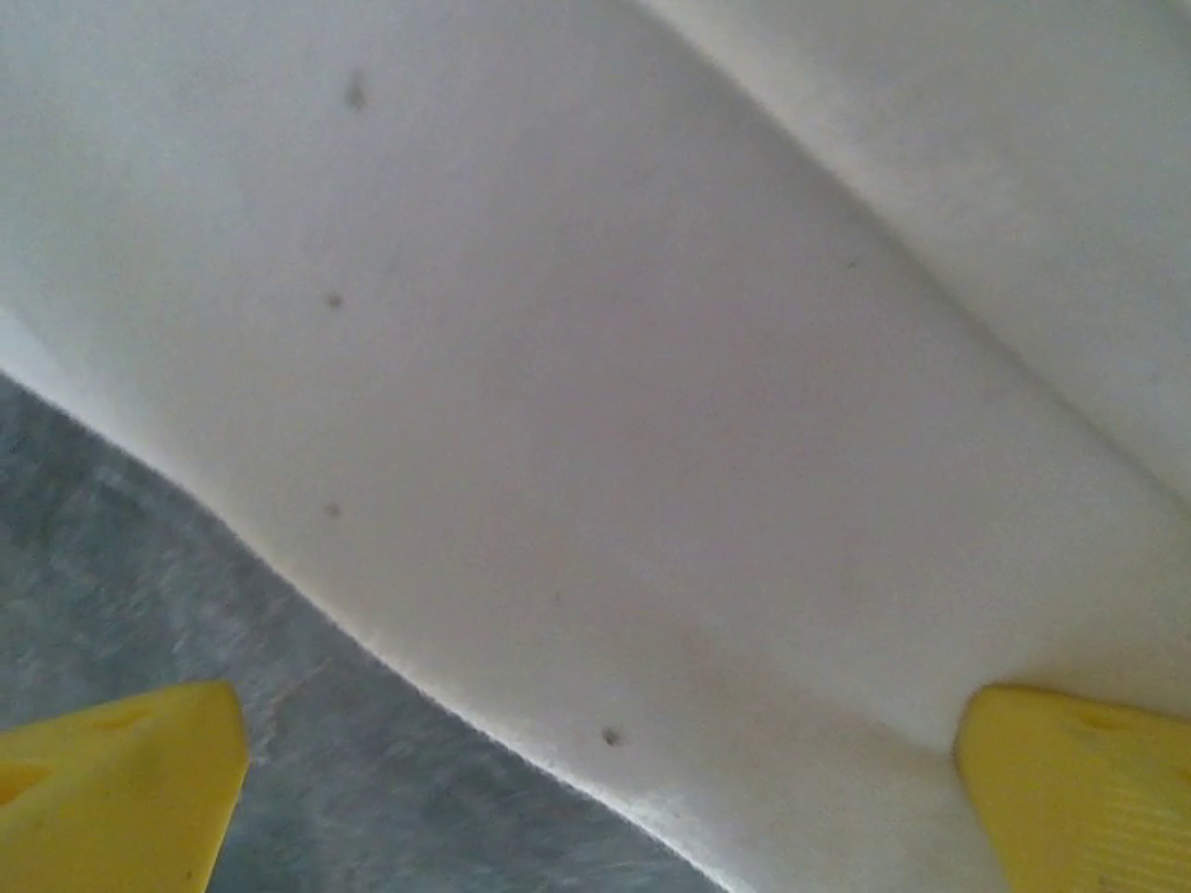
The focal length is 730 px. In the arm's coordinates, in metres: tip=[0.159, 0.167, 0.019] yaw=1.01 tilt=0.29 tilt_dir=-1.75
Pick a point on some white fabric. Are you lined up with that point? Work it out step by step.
White fabric: at (531, 335)
Where the gripper would land: (621, 668)
Error right in the picture ≈ -0.011 m
Error up in the picture ≈ 0.047 m
Picture right, in the arm's axes = (cos(yaw), sin(yaw)) = (cos(1.01), sin(1.01)) = (0.532, 0.847)
Picture up, in the arm's axes = (-sin(yaw), cos(yaw)) = (-0.847, 0.532)
Move = error right × picture right + error up × picture up = -0.011 × (0.532, 0.847) + 0.047 × (-0.847, 0.532) = (-0.046, 0.016) m
Goal = tip + move = (0.159, 0.167) + (-0.046, 0.016) = (0.113, 0.183) m
Distance to move = √((-0.046)² + 0.016²) = 0.049 m
Lined up (within 0.02 m)? 0.049 ≥ 0.02, so no
